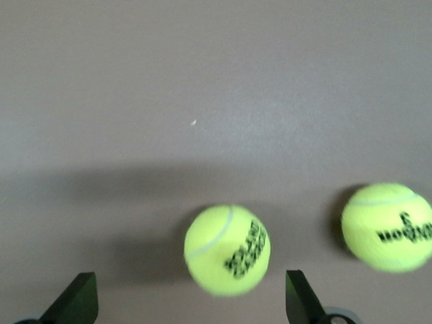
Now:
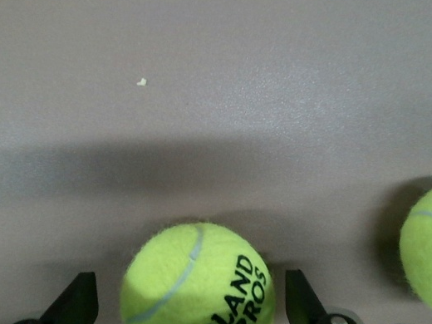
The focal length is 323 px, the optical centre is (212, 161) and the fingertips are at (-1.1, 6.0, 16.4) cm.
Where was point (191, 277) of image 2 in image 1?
[227, 230]
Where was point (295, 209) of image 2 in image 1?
[282, 201]
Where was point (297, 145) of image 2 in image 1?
[285, 163]
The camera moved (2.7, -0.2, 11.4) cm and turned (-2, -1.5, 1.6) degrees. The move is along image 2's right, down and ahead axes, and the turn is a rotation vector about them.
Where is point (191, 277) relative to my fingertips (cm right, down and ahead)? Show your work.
In image 1: (227, 230)
Lens distortion: small
With the camera's turn undone = (227, 230) rotated by (2, 1.5, -1.6) degrees = (237, 218)
Shift in y = 218 - 277 = -59 px
Pixels from centre = 218 - 161 = 57 px
Depth = (focal length * move down - pixels from centre * move ahead) / shift = (323 * (-0.2) - 57 * 11.4) / (-59) = (-64.6 - 649.8) / (-59) = -714.4 / (-59) = 12.1 cm
Right of the camera = (x - centre x) * depth / focal length = (191 - 212) * 12.1 / 323 = -0.8 cm
Down from the camera = (y - centre y) * depth / focal length = (277 - 161) * 12.1 / 323 = 4.3 cm
Offset = (right, down, depth) - fingertips = (-0.8, 4.3, 12.1) - (-1.1, 6.0, 16.4) = (0.3, -1.7, -4.3) cm
Would closing now pinch that exact spot? no
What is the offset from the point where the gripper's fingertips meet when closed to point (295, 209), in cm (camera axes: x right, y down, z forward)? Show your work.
In image 1: (282, 201)
Lens distortion: small
With the camera's turn undone = (282, 201) rotated by (2, 1.5, -1.6) degrees = (292, 188)
Shift in y = 188 - 209 = -21 px
Pixels from centre = 188 - 161 = 27 px
Depth = (focal length * move down - pixels from centre * move ahead) / shift = (323 * (-0.2) - 27 * 11.4) / (-21) = (-64.6 - 307.8) / (-21) = -372.4 / (-21) = 17.7 cm
Right of the camera = (x - centre x) * depth / focal length = (295 - 212) * 17.7 / 323 = 4.5 cm
Down from the camera = (y - centre y) * depth / focal length = (209 - 161) * 17.7 / 323 = 2.6 cm
Offset = (right, down, depth) - fingertips = (4.5, 2.6, 17.7) - (-1.1, 6.0, 16.4) = (5.6, -3.4, 1.3) cm
Would closing now pinch that exact spot? no
